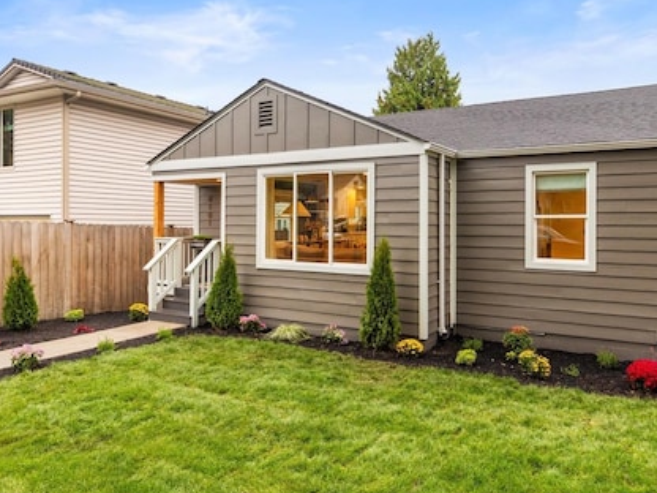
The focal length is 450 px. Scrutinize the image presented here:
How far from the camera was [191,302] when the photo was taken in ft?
27.9

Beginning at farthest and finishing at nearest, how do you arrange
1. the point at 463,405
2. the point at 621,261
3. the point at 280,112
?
1. the point at 280,112
2. the point at 621,261
3. the point at 463,405

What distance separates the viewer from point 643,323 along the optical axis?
5662mm

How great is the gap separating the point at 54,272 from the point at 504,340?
8.28 meters

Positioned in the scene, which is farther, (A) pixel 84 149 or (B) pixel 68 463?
(A) pixel 84 149

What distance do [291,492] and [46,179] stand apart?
40.1ft

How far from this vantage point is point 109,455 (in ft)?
12.2

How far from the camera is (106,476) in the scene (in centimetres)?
344

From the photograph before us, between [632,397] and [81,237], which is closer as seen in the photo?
[632,397]

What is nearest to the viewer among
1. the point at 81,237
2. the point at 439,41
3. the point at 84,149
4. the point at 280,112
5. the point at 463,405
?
the point at 463,405

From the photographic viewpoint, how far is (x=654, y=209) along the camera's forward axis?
5.51 meters

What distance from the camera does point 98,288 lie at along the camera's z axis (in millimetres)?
10152

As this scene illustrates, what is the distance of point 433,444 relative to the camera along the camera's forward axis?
3628 millimetres

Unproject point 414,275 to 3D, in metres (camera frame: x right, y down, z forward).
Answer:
(1.29, 0.42, 6.54)

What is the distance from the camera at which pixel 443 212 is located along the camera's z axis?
6760mm

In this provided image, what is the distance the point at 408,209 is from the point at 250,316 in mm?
3343

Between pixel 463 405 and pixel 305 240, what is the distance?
4.12 meters

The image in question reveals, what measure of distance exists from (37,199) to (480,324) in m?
11.7

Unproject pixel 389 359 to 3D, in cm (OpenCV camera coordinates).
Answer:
(86, 153, 620)

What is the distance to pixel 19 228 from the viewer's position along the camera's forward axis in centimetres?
887

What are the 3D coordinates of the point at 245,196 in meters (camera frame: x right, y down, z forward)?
(-1.42, -0.91, 8.35)

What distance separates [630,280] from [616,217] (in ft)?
2.92

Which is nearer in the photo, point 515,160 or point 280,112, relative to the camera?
point 515,160
